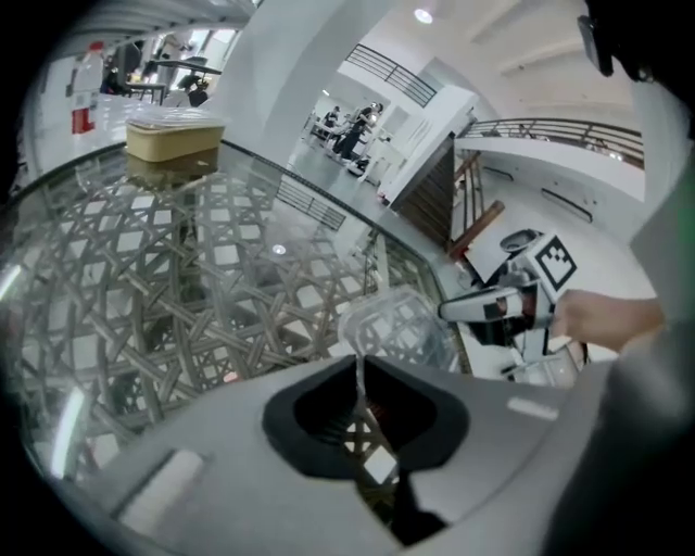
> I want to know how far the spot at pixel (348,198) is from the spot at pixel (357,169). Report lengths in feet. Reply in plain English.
I get 4.8 feet.
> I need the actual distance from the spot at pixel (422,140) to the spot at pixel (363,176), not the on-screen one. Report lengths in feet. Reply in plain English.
I get 3.7 feet.
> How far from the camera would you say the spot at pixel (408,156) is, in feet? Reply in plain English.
I'd estimate 7.3 feet.
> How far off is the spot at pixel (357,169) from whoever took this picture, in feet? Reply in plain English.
It's 8.5 feet away.
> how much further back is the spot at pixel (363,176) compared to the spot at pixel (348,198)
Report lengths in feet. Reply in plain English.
2.8 feet, approximately.
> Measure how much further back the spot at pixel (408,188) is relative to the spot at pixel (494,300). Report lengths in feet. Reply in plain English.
Depth difference is 6.5 feet.
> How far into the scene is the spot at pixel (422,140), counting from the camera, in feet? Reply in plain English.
Looks like 6.6 feet.
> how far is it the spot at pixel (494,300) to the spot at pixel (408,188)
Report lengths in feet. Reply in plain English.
About 8.1 feet apart.
